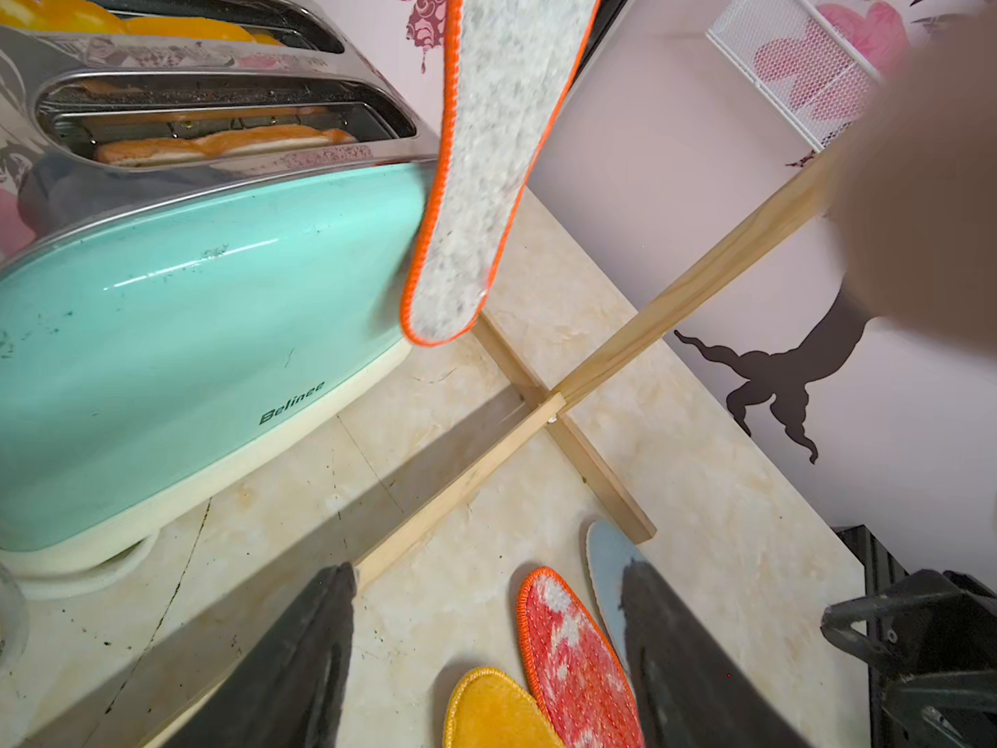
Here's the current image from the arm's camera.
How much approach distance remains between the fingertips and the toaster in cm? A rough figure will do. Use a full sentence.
Moving straight along its axis, the tool tip reaches the level of the toaster after 5 centimeters.

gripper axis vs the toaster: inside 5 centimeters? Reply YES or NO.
NO

